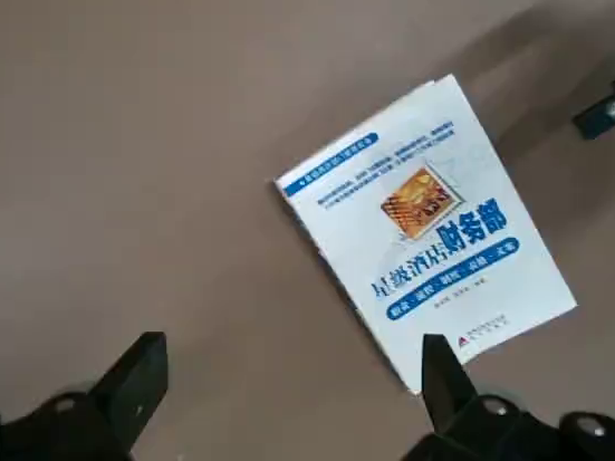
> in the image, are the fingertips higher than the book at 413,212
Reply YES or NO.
NO.
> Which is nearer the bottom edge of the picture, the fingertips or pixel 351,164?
The fingertips.
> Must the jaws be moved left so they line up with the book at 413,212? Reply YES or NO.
NO.
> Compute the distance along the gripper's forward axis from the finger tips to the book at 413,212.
22.5 cm.
